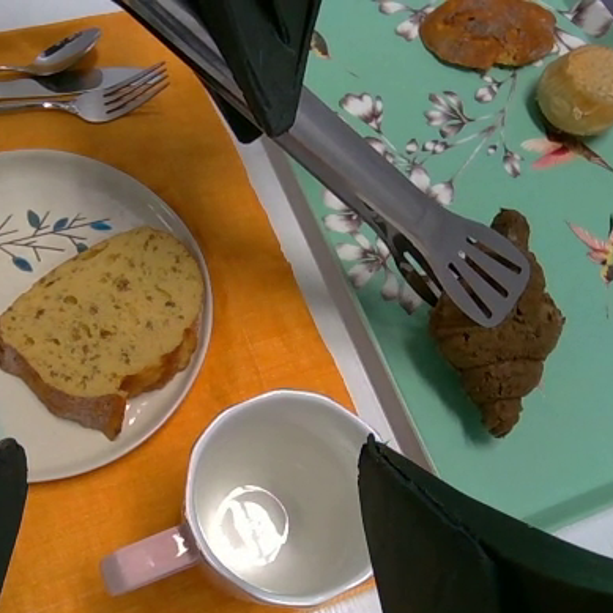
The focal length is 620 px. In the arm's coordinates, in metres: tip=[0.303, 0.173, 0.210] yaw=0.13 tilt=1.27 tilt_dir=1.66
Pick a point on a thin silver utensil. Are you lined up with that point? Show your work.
Thin silver utensil: at (100, 106)
Where the gripper would land if lowered vertically: (167, 521)
Offset right in the image ~ -0.052 m
Offset up in the image ~ 0.289 m
Image right, in the arm's axes = (cos(yaw), sin(yaw)) = (cos(0.13), sin(0.13)) = (0.992, 0.130)
Image up, in the arm's axes = (-sin(yaw), cos(yaw)) = (-0.130, 0.992)
Move = offset right * image right + offset up * image up = -0.052 * (0.992, 0.130) + 0.289 * (-0.130, 0.992) = (-0.089, 0.280) m
New position = tip + move = (0.303, 0.173) + (-0.089, 0.280) = (0.214, 0.453) m
Distance to move = sqrt((-0.089)**2 + 0.280**2) = 0.294 m
Lined up (within 0.02 m)? 0.294 >= 0.02, so no
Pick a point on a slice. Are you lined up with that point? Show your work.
Slice: at (103, 330)
Where the gripper would land if lowered vertically: (167, 521)
Offset right in the image ~ -0.035 m
Offset up in the image ~ 0.110 m
Image right, in the arm's axes = (cos(yaw), sin(yaw)) = (cos(0.13), sin(0.13)) = (0.992, 0.130)
Image up, in the arm's axes = (-sin(yaw), cos(yaw)) = (-0.130, 0.992)
Move = offset right * image right + offset up * image up = -0.035 * (0.992, 0.130) + 0.110 * (-0.130, 0.992) = (-0.049, 0.105) m
New position = tip + move = (0.303, 0.173) + (-0.049, 0.105) = (0.254, 0.278) m
Distance to move = sqrt((-0.049)**2 + 0.105**2) = 0.116 m
Lined up (within 0.02 m)? 0.116 >= 0.02, so no
